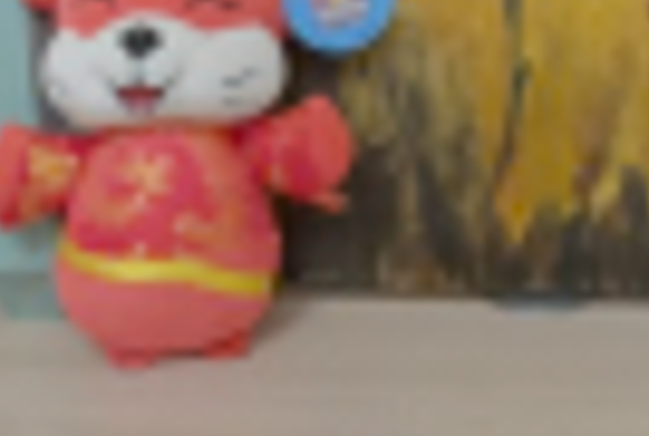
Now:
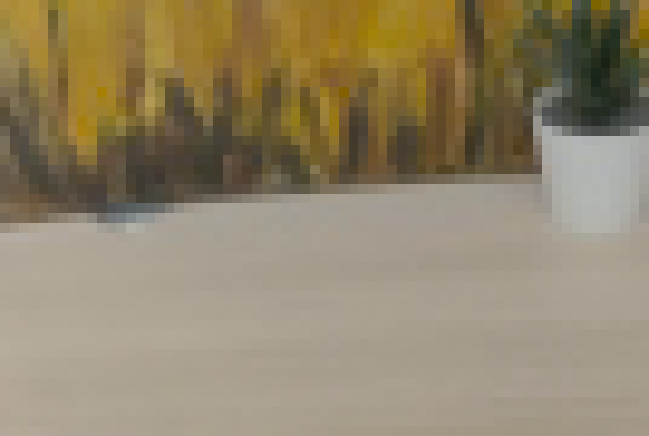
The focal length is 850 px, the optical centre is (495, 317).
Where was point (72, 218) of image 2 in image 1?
[464, 298]
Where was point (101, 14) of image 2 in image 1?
[574, 90]
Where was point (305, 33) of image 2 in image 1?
out of view
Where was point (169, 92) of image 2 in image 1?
[627, 184]
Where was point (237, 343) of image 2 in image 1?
out of view
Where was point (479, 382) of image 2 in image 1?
out of view
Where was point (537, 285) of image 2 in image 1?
out of view
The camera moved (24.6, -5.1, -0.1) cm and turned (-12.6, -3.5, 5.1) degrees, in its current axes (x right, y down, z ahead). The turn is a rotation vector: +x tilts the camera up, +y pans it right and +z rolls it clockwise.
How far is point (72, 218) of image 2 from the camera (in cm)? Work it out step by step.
In image 1: (464, 298)
Lens distortion: too large to triangulate
Depth by eye ≈ 43.4 cm
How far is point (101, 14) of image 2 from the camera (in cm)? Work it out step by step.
In image 1: (574, 90)
Lens distortion: too large to triangulate
Depth by eye ≈ 37.3 cm
